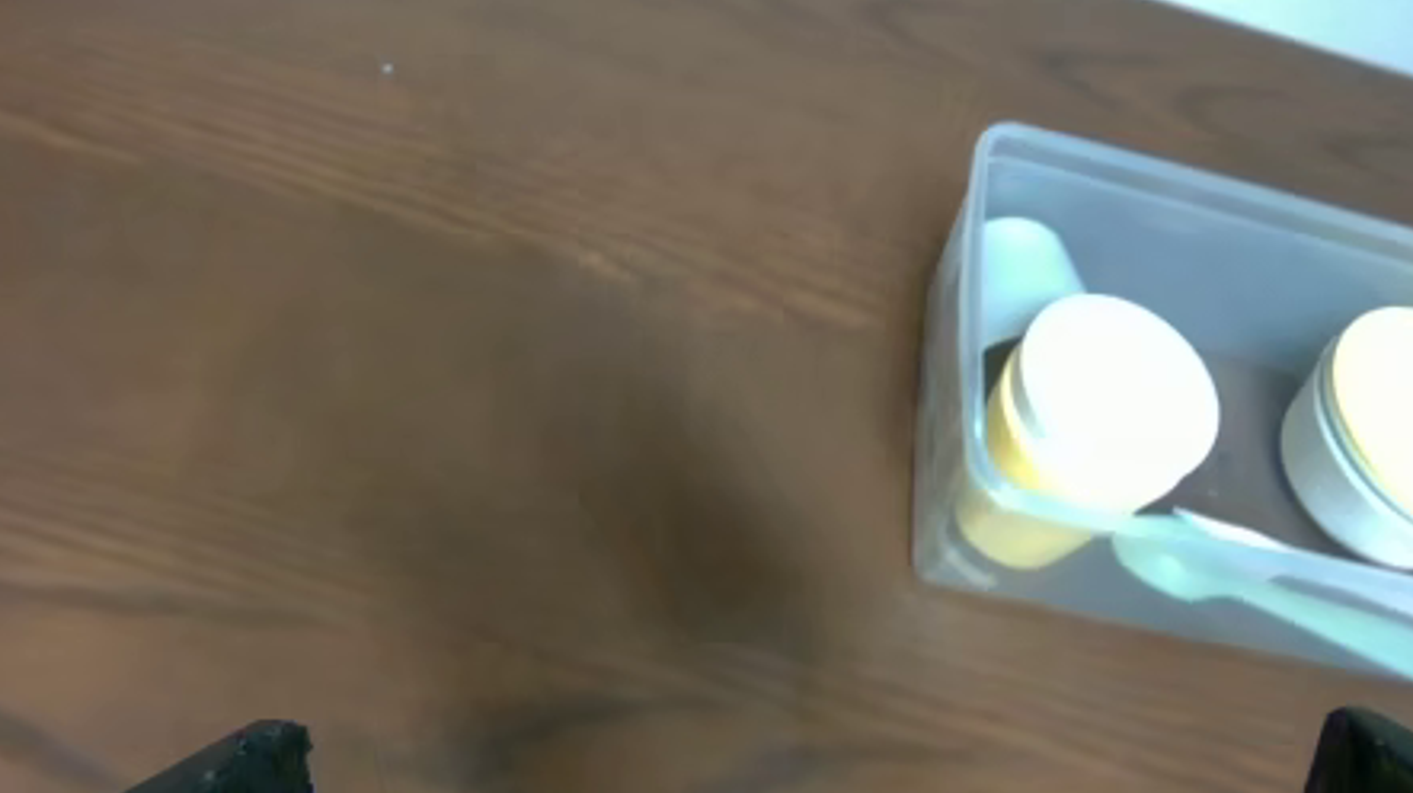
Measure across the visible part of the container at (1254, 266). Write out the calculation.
True span ≈ 19.5 cm
Edge pixels: (1304, 657), (1397, 229)
Span in pixels = √((1397 - 1304)² + (657 - 229)²) = 438 px
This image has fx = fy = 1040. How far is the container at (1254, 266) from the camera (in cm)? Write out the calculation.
Depth = focal length × true span / span in pixels = 1040 × 19.5 / 438 = 46.3 cm
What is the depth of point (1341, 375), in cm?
44.7
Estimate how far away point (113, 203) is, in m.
0.43
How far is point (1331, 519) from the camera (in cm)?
46.5
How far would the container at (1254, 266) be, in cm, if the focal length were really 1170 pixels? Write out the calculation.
Depth = focal length × true span / span in pixels = 1170 × 19.5 / 438 = 52.1 cm
